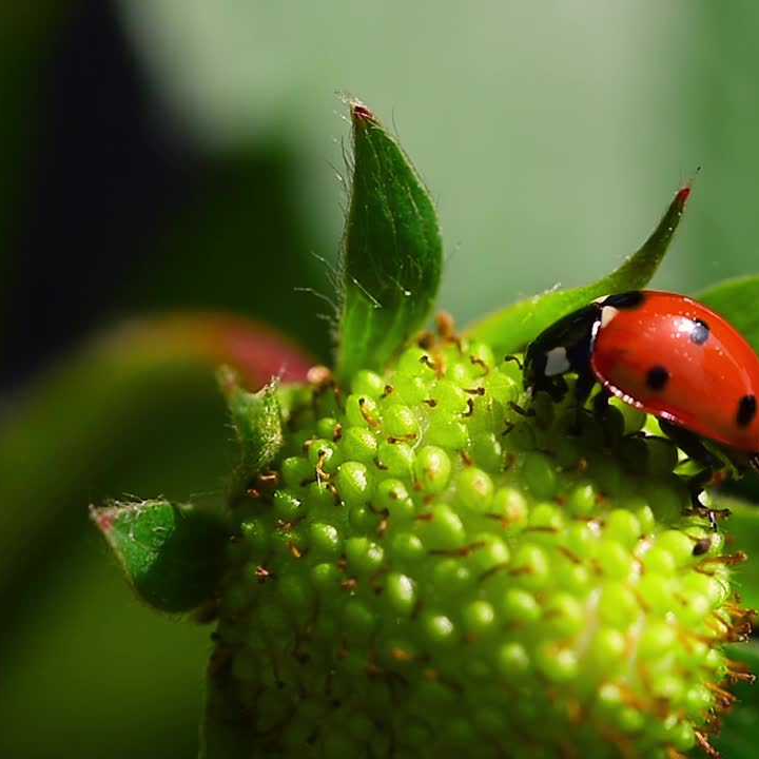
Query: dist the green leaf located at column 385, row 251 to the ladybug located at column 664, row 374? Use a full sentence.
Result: In the real scene, the green leaf located at column 385, row 251 and the ladybug located at column 664, row 374 are separated by 1.0 cm, point to point.
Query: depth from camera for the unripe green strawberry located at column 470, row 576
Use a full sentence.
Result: Judging by eye, the unripe green strawberry located at column 470, row 576 is 6.3 cm from the camera.
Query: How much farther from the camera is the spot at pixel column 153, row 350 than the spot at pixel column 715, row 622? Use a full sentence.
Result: In this image, the spot at pixel column 153, row 350 is behind the spot at pixel column 715, row 622 by roughly 2.4 cm.
